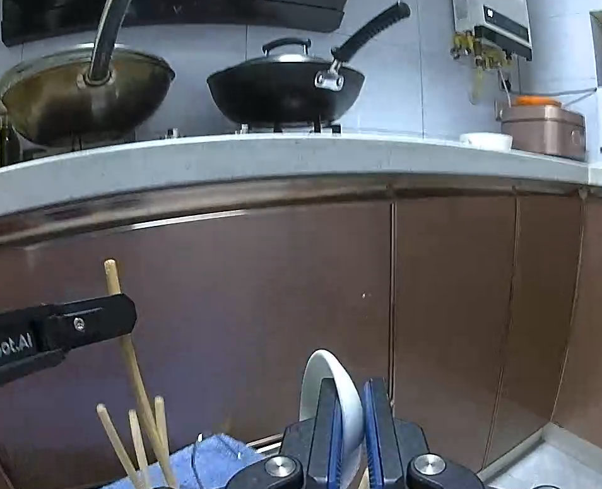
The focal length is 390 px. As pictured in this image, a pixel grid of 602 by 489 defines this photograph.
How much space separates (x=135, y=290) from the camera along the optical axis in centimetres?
38.0

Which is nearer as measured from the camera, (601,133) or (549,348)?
(549,348)

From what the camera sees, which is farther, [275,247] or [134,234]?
[275,247]

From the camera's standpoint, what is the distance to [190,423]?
0.423m

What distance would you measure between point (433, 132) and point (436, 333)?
0.875 meters

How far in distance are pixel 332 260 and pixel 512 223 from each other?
1.228ft

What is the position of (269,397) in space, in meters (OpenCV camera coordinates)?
(-0.043, 0.193, 0.465)

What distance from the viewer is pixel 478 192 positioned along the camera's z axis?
1.881 ft

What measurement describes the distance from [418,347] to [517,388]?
0.379m

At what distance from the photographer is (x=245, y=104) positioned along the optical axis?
2.301 feet

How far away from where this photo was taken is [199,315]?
41.5 centimetres

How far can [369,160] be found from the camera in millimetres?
468

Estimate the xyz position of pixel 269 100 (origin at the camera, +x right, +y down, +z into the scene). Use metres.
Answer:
(-0.063, -0.265, 0.682)

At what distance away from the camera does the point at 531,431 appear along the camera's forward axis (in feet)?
2.668

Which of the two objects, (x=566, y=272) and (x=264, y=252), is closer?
(x=264, y=252)

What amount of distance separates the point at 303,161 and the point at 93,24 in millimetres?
744

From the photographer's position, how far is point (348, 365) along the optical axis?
1.673 feet

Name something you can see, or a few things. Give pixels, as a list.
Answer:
- chopstick (114, 287)
- white ceramic spoon (350, 401)
